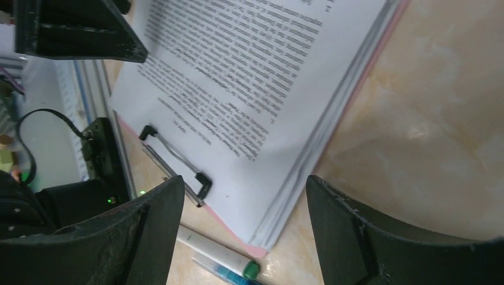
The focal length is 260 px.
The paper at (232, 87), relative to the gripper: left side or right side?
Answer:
left
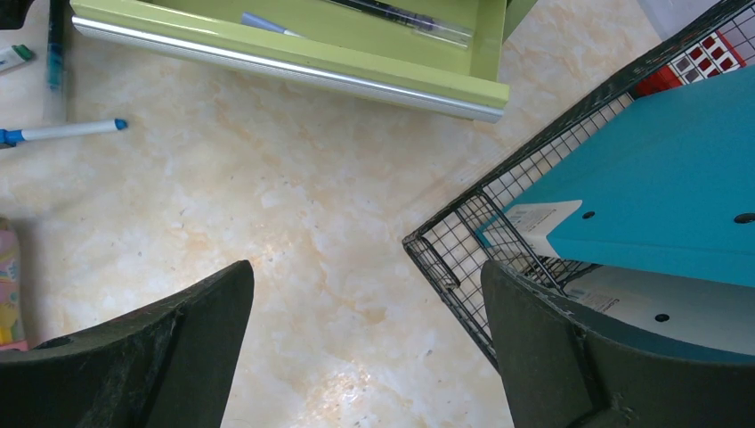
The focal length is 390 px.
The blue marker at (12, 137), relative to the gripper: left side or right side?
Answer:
left
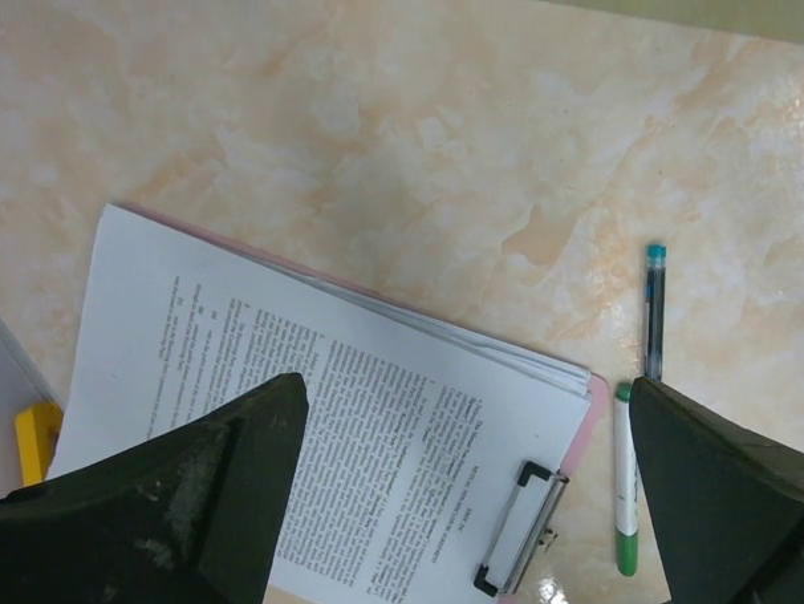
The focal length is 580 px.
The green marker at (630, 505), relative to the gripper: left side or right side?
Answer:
right
